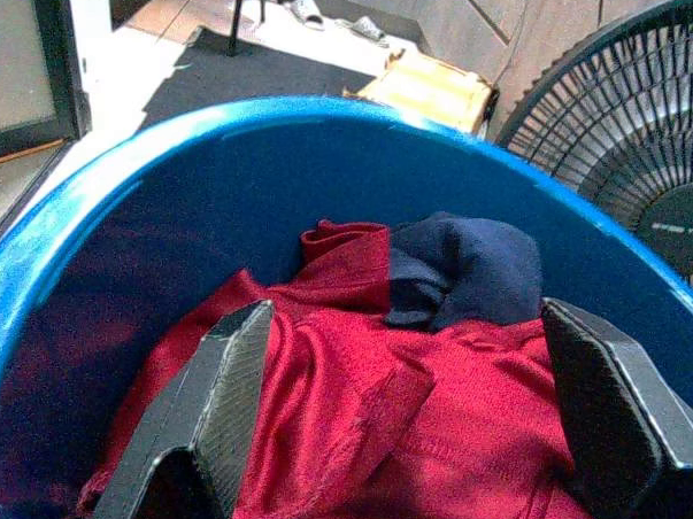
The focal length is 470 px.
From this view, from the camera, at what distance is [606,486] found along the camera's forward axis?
79mm

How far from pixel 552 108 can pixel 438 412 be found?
271mm

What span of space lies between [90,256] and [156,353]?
2.62 inches

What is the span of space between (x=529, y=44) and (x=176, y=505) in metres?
1.271

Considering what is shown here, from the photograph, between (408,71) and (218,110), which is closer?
(218,110)

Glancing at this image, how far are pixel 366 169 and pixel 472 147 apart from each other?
0.187ft

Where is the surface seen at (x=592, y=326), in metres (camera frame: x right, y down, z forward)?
(0.048, 0.013, 0.092)

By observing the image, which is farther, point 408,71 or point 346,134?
point 408,71

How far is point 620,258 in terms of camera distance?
0.245 m

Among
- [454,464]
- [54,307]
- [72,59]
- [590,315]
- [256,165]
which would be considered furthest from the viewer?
[72,59]

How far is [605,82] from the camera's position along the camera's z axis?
331 mm

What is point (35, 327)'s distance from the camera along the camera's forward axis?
0.395 feet

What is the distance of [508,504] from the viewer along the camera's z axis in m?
0.156

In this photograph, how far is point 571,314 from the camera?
3.92 inches

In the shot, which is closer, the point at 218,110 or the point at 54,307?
the point at 54,307

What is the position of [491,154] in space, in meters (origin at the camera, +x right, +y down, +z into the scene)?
(0.077, -0.056, 0.247)

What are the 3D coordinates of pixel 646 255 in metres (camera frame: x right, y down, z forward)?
(0.157, -0.002, 0.243)

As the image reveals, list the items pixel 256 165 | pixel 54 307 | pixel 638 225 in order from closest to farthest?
pixel 54 307
pixel 256 165
pixel 638 225

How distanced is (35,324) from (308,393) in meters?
0.089

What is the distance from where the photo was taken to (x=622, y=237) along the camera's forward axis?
0.808 ft

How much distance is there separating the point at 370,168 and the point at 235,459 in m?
0.184

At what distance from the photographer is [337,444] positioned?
0.463 ft

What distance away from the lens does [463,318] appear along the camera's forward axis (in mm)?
226
